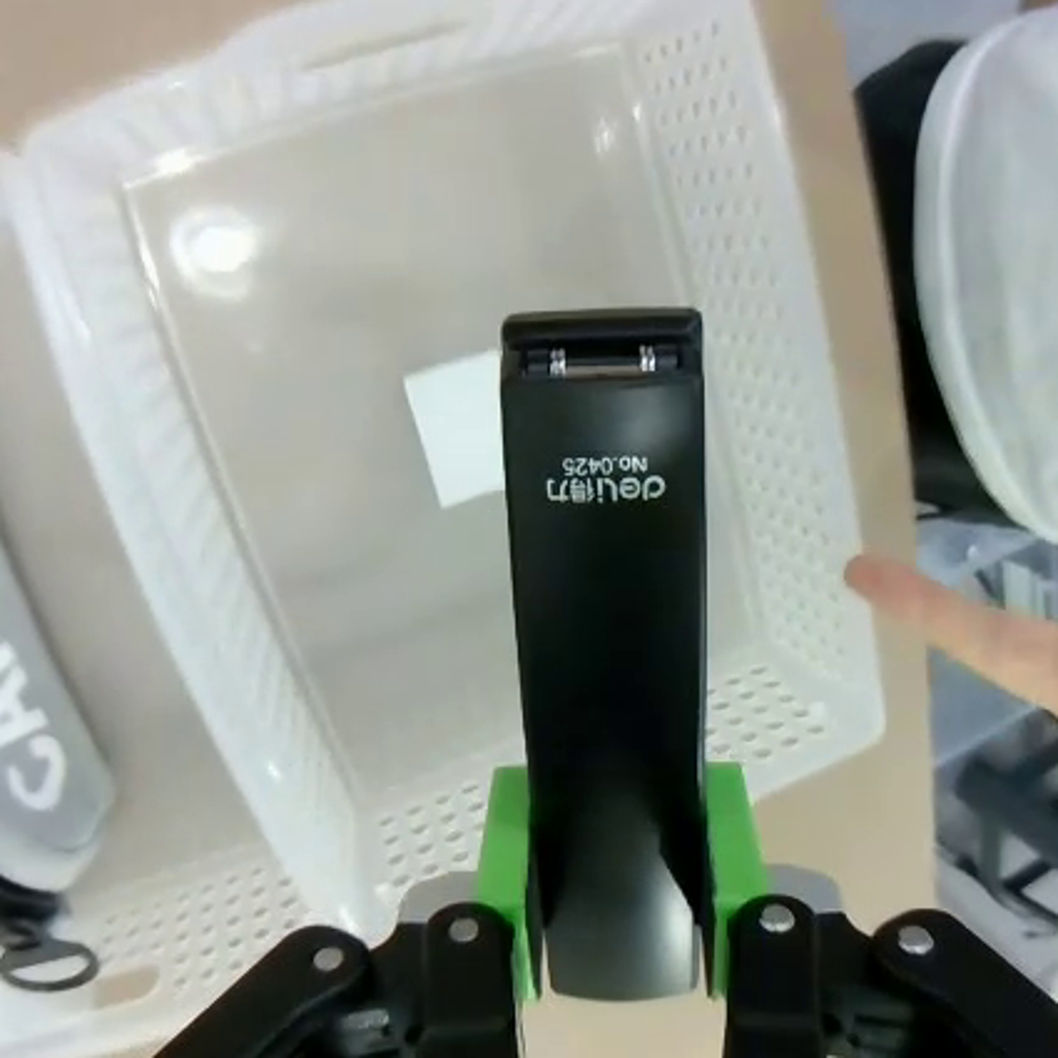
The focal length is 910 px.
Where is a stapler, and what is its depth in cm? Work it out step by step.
Pixel: (606, 675)
Edge pixels: (519, 656), (706, 652)
Span in the image = sqrt((706 - 519)**2 + (656 - 652)**2) = 187 px
Real span ~ 2.8 cm
Distance = focal length * real span / span in the image = 910 * 2.8 / 187 = 13.6 cm
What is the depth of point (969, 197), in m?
0.436
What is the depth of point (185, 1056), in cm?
8.4
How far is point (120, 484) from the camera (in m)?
0.219
